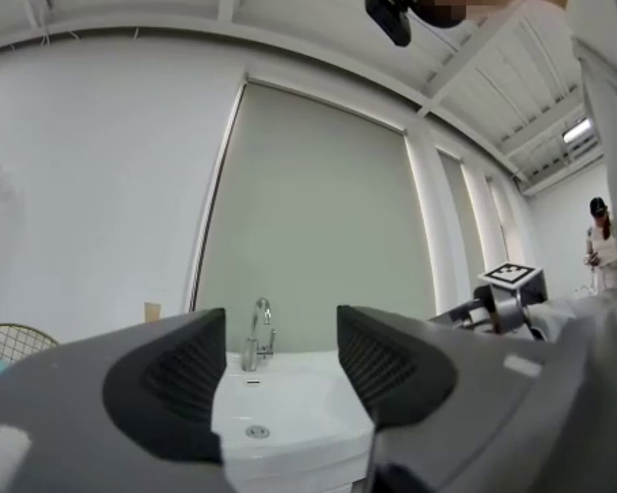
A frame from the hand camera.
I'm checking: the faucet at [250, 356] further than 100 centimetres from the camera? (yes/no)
No.

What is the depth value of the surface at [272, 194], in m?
1.070

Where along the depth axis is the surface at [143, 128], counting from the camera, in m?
0.698

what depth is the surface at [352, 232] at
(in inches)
47.9

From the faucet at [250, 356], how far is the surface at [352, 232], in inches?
33.6

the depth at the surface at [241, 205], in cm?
98.6

